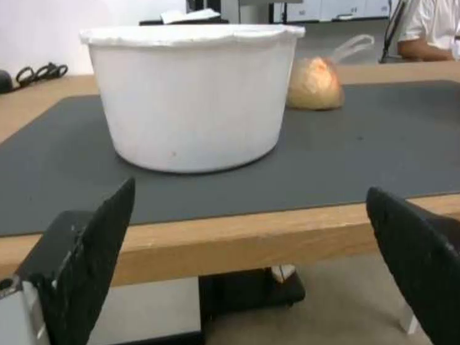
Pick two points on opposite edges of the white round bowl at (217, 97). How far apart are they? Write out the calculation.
Real span: about 18.5 cm
Edge pixels: (101, 99), (287, 97)
Span in the image = sqrt((287 - 101)^2 + (99 - 97)^2) = 186 px
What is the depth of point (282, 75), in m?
0.29
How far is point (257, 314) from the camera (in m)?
1.24
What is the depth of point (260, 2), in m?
1.92
